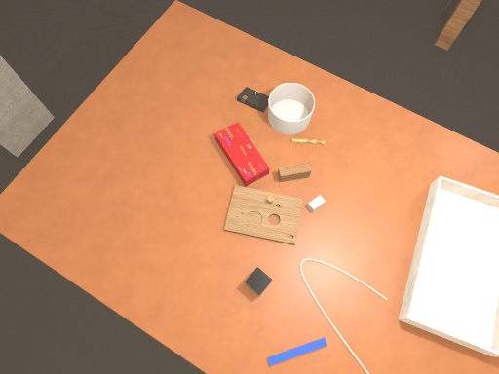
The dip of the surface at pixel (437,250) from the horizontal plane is 0°.
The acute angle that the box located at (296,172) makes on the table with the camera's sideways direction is 10°.
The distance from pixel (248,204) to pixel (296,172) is 16.7 cm.
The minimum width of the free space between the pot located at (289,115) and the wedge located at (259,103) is 1.2 cm.
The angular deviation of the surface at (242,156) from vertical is 90°.
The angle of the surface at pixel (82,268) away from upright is 90°.
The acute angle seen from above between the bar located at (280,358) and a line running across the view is 18°.
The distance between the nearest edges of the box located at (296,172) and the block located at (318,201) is 7.0 cm.
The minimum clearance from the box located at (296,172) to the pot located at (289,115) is 12.2 cm.
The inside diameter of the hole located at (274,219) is 3.4 cm.
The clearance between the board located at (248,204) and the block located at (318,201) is 1.5 cm.
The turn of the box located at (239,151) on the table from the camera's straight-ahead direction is 31°.
